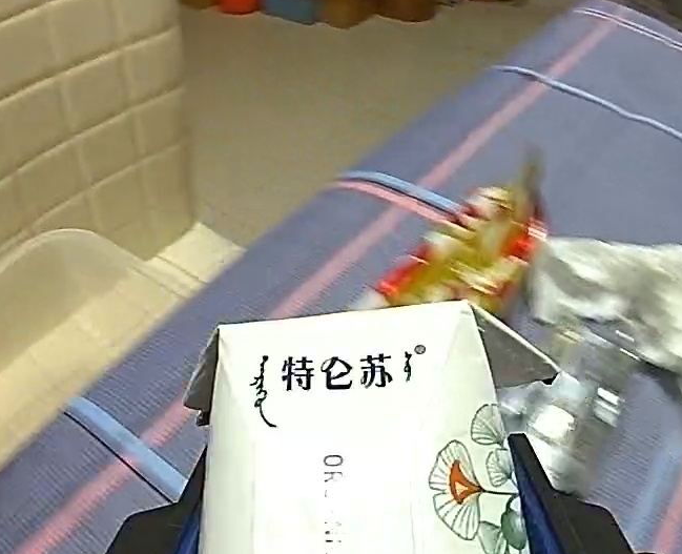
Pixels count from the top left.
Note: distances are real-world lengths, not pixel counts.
The vector from point [597, 218] to point [411, 553] has a length of 25.4cm.
The range from the camera to point [677, 68] is 43.0cm.
Of point [252, 82] and point [597, 218], the more remote from the camera is point [252, 82].
Point [489, 243] lies at roughly 24.1cm from the camera.
The depth at point [642, 128] is 36.0cm.
